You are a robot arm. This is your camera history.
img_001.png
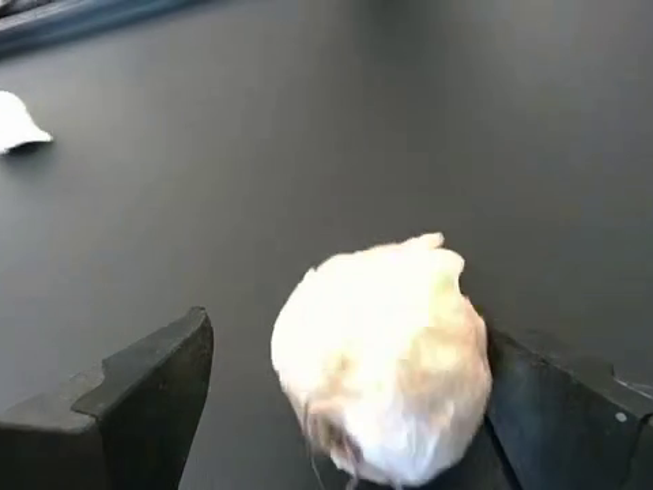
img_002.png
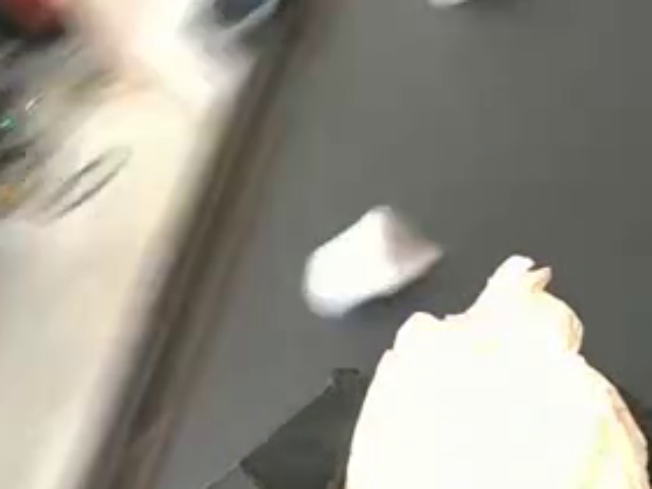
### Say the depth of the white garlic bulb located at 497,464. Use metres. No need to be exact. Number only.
0.07

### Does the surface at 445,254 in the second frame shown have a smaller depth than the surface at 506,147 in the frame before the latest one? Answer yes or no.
No.

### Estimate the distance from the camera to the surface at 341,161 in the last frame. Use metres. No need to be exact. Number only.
0.40

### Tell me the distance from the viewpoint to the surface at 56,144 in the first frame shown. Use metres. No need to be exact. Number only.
0.19

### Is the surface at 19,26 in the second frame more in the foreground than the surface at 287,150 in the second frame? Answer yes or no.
No.

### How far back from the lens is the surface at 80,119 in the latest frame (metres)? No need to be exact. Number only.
2.45

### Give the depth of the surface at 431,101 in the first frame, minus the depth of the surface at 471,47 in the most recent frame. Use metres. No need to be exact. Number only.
-0.25

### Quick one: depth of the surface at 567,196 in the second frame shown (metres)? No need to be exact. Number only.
0.31

